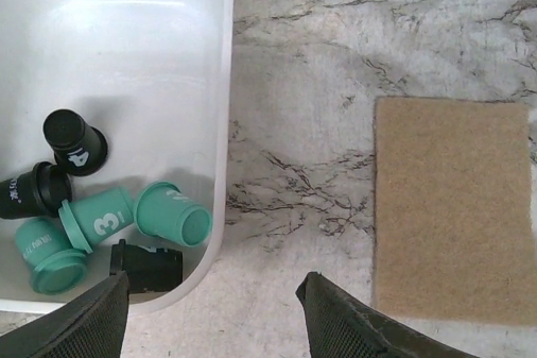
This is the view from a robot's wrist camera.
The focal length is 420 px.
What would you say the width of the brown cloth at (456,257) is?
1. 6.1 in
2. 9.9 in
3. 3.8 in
3. 3.8 in
